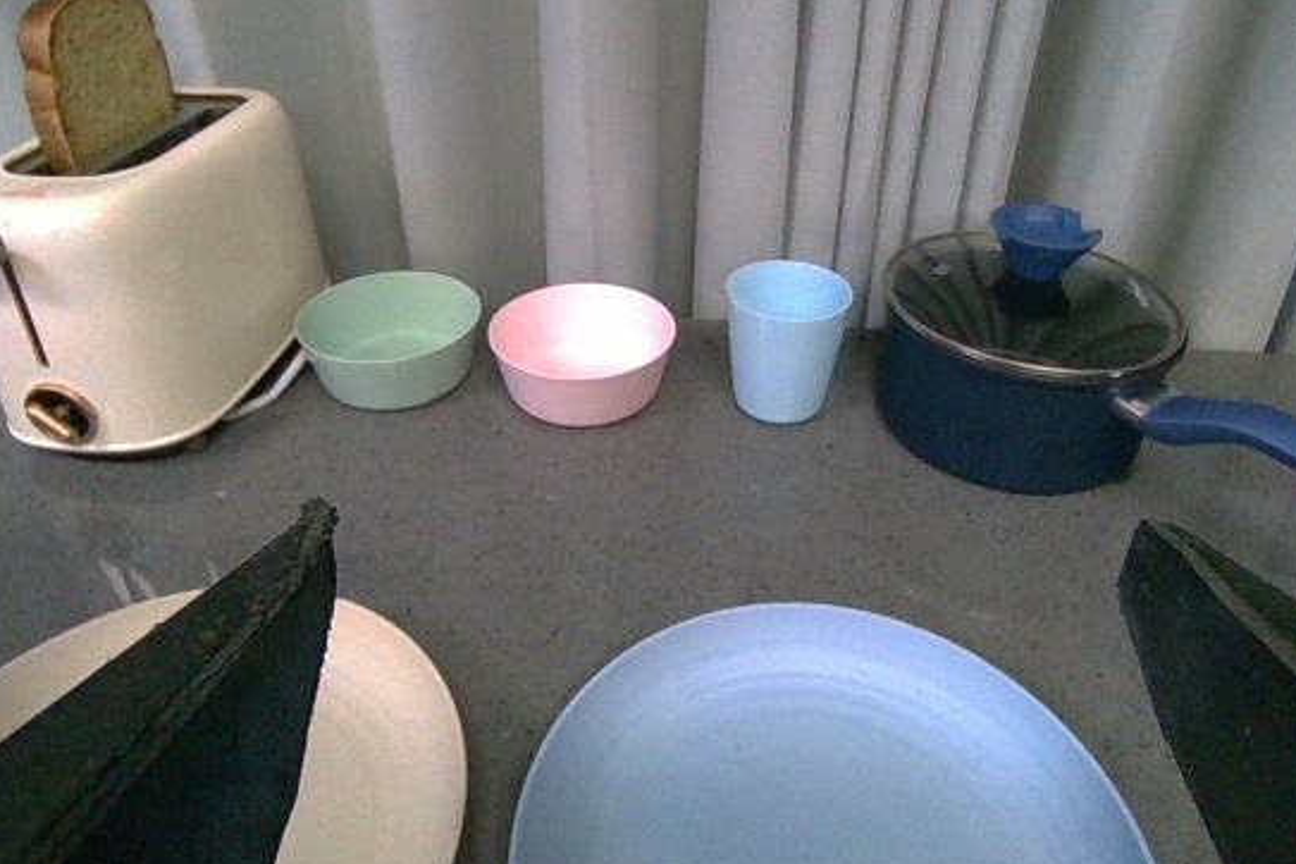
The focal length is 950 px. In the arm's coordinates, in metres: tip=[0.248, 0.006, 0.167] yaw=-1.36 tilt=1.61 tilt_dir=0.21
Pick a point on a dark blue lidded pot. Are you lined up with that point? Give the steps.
Dark blue lidded pot: at (1025, 371)
Where the gripper would land if lowered vertically: below the picture
Offset right in the picture ≈ 0.181 m
Offset up in the picture ≈ 0.344 m
Picture right, in the arm's axes = (cos(yaw), sin(yaw)) = (cos(-1.36), sin(-1.36)) = (0.209, -0.978)
Picture up, in the arm's axes = (-sin(yaw), cos(yaw)) = (0.978, 0.209)
Move = offset right × picture right + offset up × picture up = 0.181 × (0.209, -0.978) + 0.344 × (0.978, 0.209) = (0.374, -0.105) m
Goal = tip + move = (0.248, 0.006) + (0.374, -0.105) = (0.622, -0.099) m
Distance to move = √(0.374² + (-0.105)²) = 0.388 m
Lined up (within 0.02 m)? 0.388 ≥ 0.02, so no
